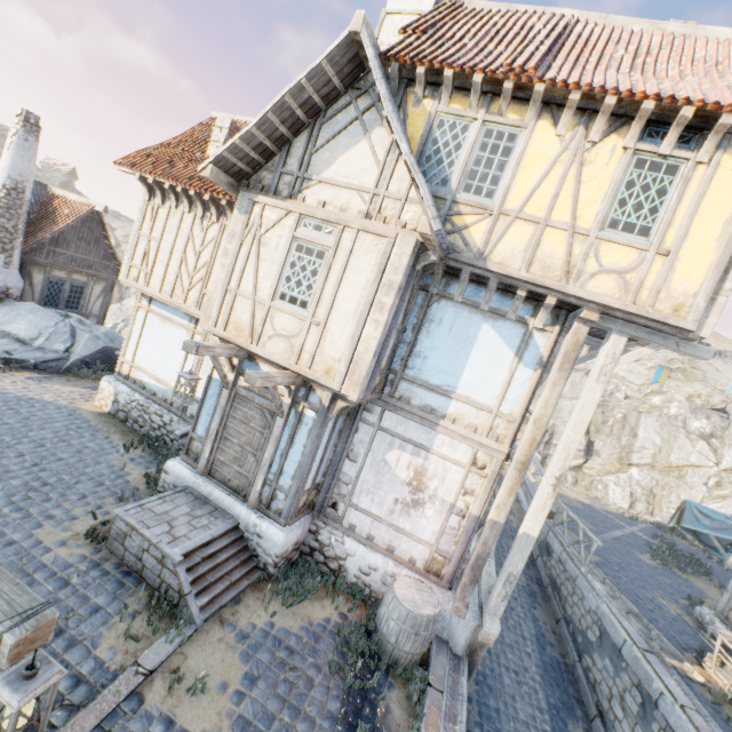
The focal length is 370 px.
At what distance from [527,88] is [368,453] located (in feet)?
23.5

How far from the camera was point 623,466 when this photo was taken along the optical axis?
33.0m

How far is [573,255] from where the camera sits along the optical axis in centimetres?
607

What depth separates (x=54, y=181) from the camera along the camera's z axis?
6906 centimetres

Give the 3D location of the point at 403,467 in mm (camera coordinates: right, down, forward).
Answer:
(765, 2084, 7535)

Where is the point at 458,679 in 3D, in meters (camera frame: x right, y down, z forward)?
(1.63, 5.57, 6.49)

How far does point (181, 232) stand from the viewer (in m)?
9.81

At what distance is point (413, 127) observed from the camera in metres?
6.81

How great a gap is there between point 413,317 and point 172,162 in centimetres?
815

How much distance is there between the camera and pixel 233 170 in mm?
7535

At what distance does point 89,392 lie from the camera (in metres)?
12.1

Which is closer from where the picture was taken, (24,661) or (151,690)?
(24,661)

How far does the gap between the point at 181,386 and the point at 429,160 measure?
6.11 metres

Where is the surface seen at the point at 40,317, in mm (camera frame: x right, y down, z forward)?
(-12023, -1796, 13523)

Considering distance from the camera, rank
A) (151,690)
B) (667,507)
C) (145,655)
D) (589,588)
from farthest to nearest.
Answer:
(667,507)
(589,588)
(145,655)
(151,690)

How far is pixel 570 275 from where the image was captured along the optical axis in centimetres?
609

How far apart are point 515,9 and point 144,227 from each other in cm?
1055

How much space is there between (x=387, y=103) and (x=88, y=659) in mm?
9071

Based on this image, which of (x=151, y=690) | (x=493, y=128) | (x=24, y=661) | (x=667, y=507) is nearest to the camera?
(x=24, y=661)

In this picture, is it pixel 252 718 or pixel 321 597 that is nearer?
pixel 252 718

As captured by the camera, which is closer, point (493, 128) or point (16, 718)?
point (16, 718)

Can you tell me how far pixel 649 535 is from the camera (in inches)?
762

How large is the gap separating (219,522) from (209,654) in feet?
7.18
